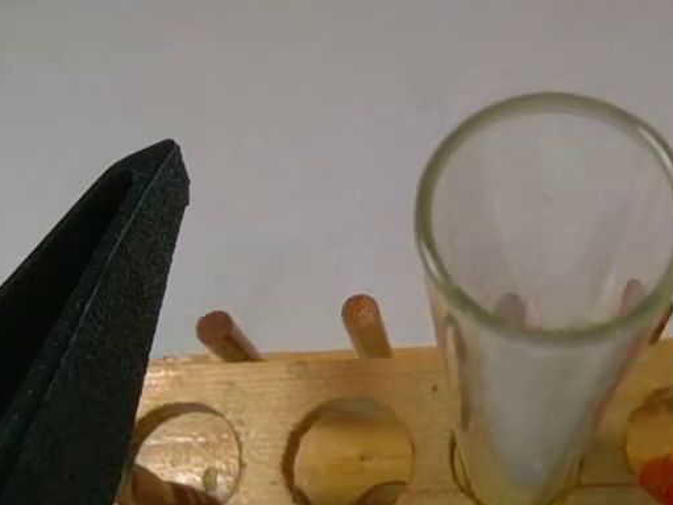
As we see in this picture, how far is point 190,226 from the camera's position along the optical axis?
0.28 metres

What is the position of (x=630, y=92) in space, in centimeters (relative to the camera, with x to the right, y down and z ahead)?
(10.1, -5.5, 28.0)

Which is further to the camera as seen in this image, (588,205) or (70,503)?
(70,503)

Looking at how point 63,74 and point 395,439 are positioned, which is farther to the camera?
point 63,74

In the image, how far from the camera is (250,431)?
0.16m

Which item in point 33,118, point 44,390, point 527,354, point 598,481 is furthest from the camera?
point 33,118

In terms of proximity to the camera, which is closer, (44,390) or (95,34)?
(44,390)

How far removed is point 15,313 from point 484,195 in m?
0.05

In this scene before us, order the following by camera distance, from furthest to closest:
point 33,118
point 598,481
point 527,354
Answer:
point 33,118 > point 598,481 > point 527,354

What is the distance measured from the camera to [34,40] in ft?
1.10

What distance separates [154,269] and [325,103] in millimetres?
196

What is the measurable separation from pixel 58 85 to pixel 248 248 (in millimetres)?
104

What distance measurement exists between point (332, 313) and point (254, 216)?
0.04m

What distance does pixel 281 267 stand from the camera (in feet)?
0.89

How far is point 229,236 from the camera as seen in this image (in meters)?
0.28

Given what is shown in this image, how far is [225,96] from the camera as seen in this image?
0.31m

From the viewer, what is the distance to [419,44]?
303mm

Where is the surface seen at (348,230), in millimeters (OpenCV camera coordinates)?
(5, -7, 274)

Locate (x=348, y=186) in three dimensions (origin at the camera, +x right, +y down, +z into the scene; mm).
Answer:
(5, -22, 281)

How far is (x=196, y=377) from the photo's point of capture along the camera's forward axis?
162 mm

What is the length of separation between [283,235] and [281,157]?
0.03 metres

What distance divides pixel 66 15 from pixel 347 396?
241 mm

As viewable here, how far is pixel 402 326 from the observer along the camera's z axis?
0.837 feet
